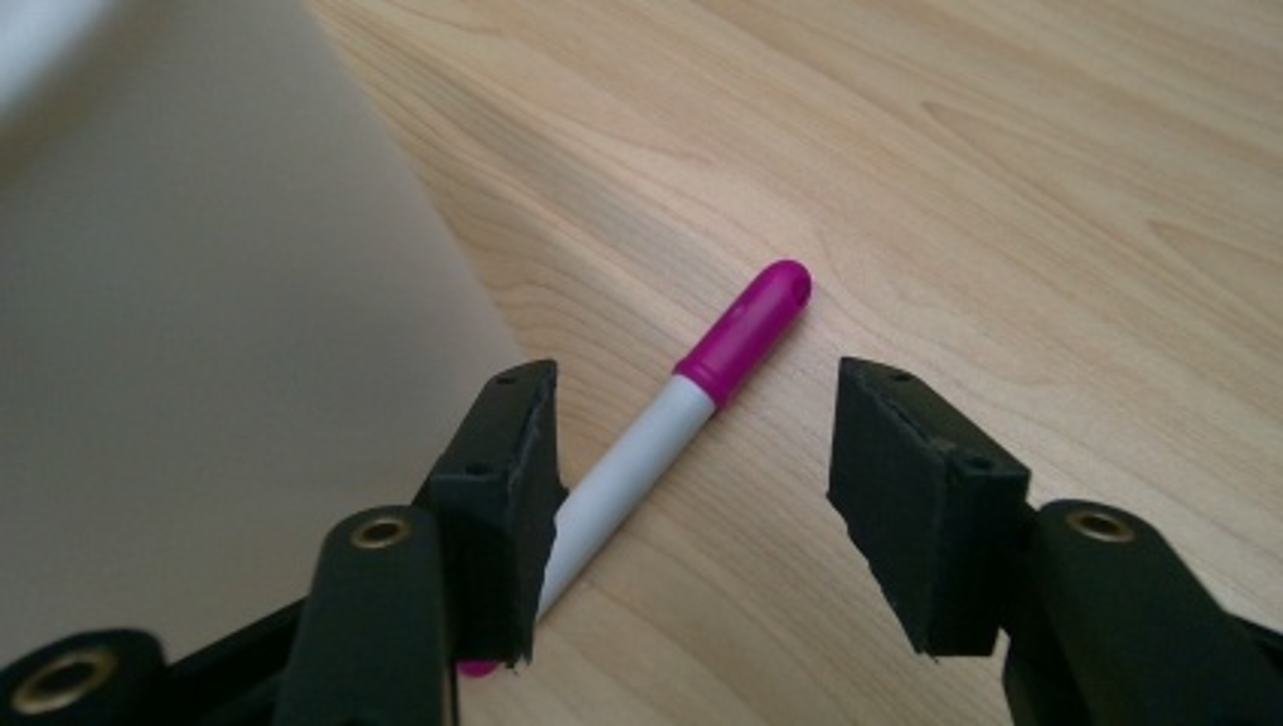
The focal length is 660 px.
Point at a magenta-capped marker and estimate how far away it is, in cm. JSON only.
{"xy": [767, 307], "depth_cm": 17.7}
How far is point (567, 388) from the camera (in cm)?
19.2
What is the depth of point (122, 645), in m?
0.06
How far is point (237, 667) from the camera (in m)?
0.06
